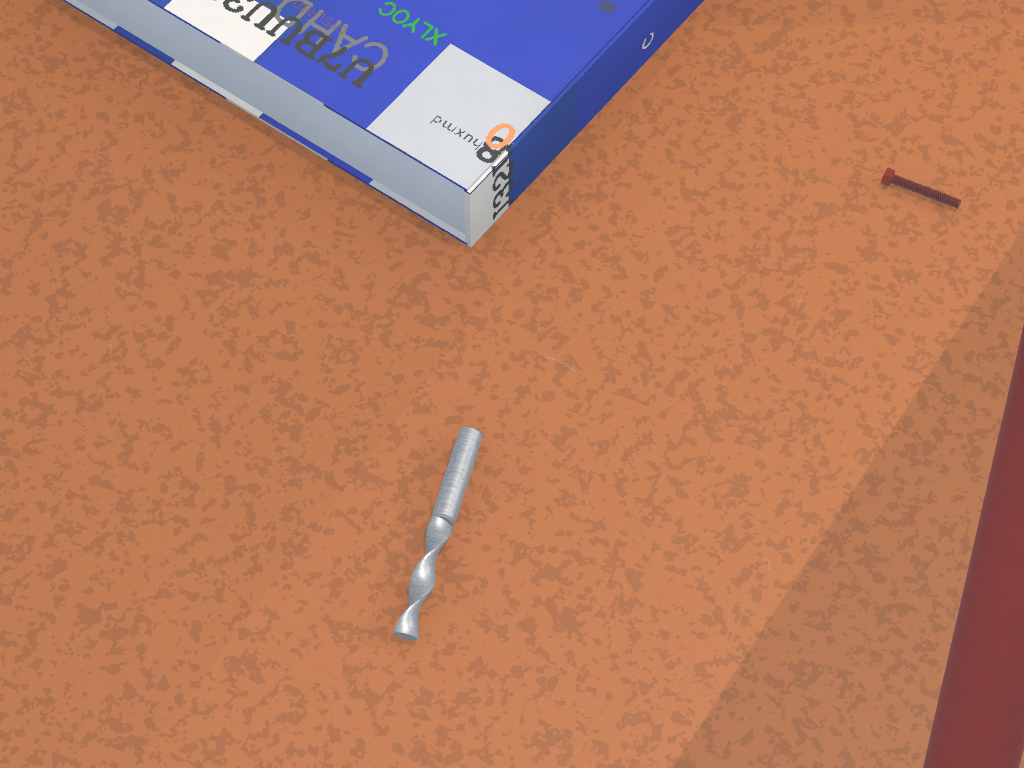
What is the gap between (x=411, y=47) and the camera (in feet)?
2.999

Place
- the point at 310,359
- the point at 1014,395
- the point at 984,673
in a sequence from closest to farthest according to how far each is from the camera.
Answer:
the point at 1014,395, the point at 984,673, the point at 310,359

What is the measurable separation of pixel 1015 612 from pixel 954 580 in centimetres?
27.6

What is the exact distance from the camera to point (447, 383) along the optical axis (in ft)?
2.890

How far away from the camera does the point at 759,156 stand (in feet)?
3.035

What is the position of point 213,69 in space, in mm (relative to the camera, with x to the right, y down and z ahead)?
(-85, -90, 933)

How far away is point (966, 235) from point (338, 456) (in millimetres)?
188

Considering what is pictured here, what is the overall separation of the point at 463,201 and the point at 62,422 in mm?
125

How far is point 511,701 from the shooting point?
826 mm

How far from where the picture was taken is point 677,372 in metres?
0.883

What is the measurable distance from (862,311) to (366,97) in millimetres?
149

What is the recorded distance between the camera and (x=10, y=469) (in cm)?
86.5

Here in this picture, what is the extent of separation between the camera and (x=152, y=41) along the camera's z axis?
0.944 metres

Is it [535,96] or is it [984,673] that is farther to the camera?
[535,96]

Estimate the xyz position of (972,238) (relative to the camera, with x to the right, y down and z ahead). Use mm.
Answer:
(128, -41, 909)

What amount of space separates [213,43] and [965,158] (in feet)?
0.706

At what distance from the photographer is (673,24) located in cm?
94.7

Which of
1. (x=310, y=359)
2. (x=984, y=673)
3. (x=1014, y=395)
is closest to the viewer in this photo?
(x=1014, y=395)

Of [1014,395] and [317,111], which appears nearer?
[1014,395]

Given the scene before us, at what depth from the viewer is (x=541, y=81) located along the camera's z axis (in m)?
0.907

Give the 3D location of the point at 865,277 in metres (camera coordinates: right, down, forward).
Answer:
(0.098, -0.029, 0.901)

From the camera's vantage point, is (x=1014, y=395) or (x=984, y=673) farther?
(x=984, y=673)

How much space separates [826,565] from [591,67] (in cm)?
16.1
